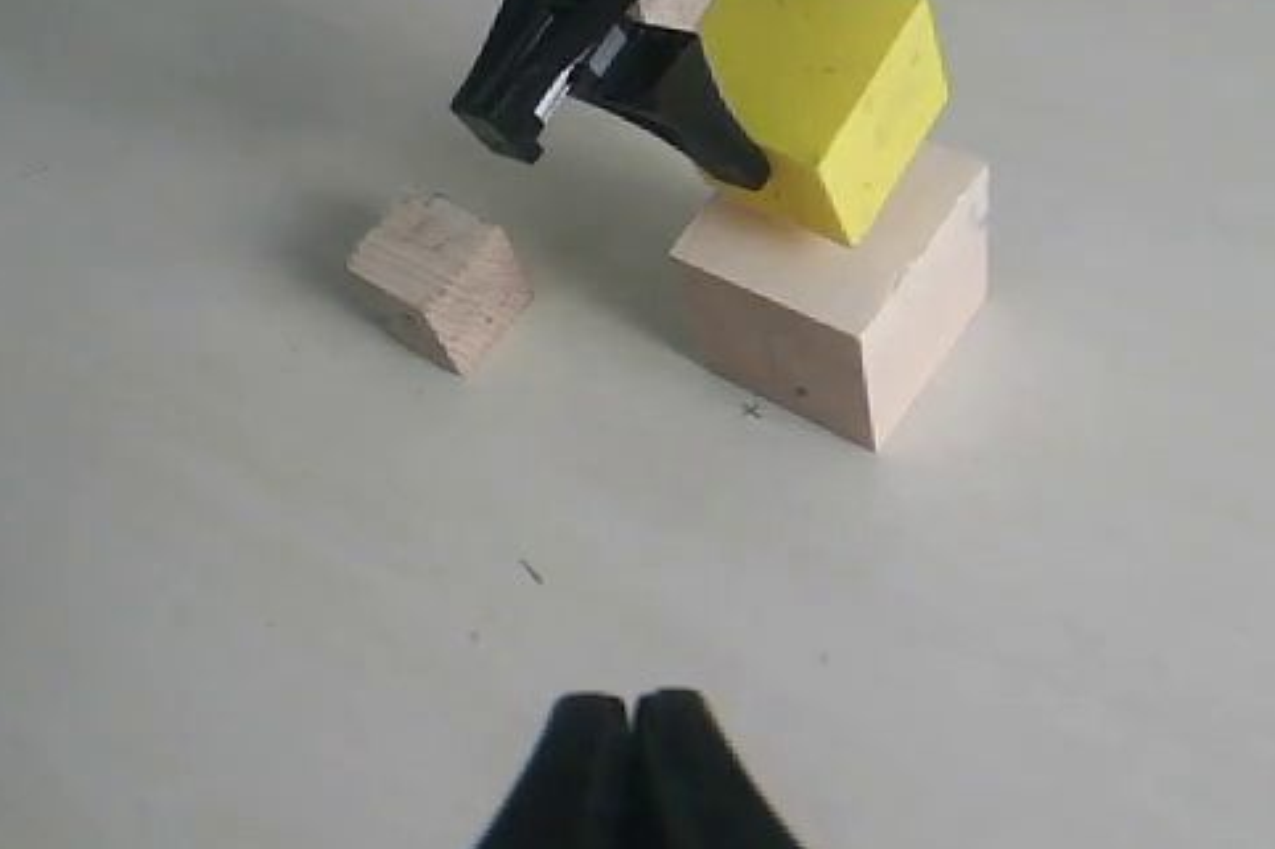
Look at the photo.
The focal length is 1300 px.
**Question:** Would a robot be mistaken if it reported that the yellow cube near (821, 48) appears left of the grained light-wood cube near (440, 279) in the camera image?
**Answer:** Yes.

**Question:** Which direction, right or left, would the grained light-wood cube near (440, 279) need to go to end up on the other side of the yellow cube near (821, 48) as seen by the camera?
**Answer:** Right.

